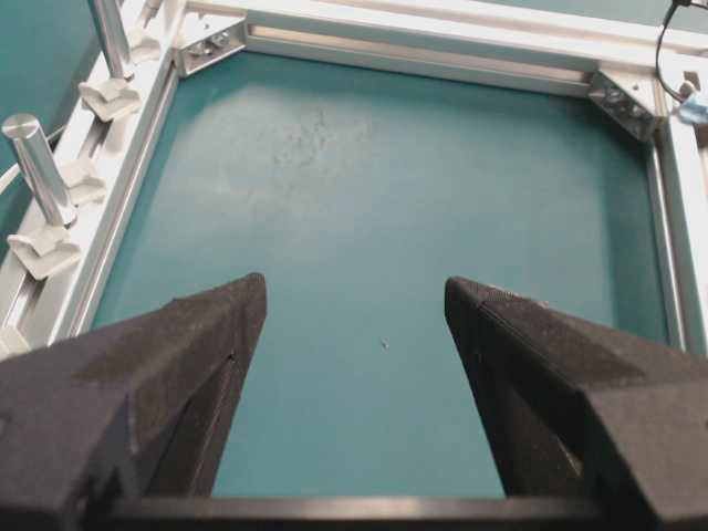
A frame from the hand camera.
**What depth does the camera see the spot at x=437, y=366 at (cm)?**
28.4 cm

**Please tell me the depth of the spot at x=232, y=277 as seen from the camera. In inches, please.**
11.7 in

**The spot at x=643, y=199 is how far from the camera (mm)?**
340 mm

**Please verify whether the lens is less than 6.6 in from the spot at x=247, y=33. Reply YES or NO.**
NO

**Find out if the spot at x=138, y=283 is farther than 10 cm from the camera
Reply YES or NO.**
YES

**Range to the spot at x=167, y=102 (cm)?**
33.6 cm

